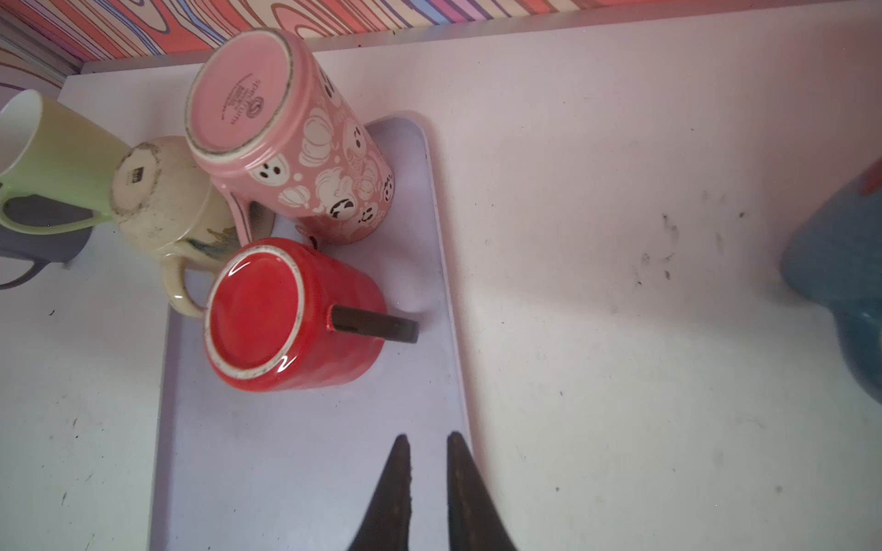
**Question:** how much sideways and how much vertical for the gripper to target the tall pink mug seen at (290, 138)
**Answer:** left by 6.5 centimeters, up by 7.5 centimeters

**Question:** Would the gripper have to move left or right to meet the red mug seen at (285, 315)?
**Answer:** left

**Question:** Forward gap along the approach axis between gripper tips and the red mug seen at (285, 315)?
**Answer:** 7.7 centimeters

**Question:** What's the approach-axis offset to the tall pink mug seen at (290, 138) from the fingertips?
**Answer:** 10.8 centimeters

